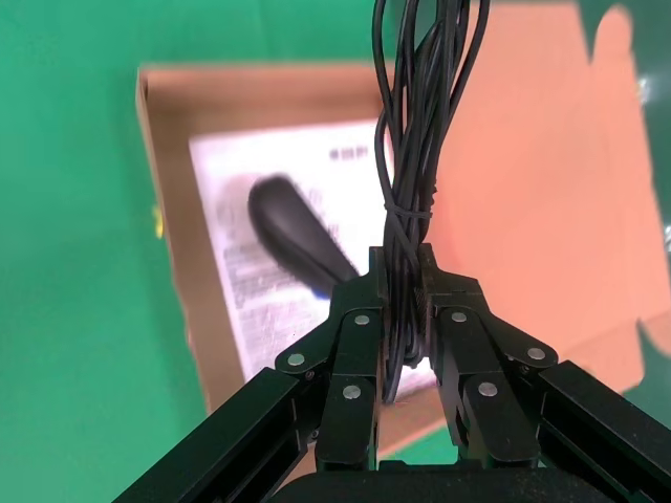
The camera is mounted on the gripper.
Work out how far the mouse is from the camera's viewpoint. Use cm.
About 30.9 cm.
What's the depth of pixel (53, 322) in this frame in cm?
It's roughly 26.8 cm from the lens.
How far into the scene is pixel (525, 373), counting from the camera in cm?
I'd estimate 9.5 cm.
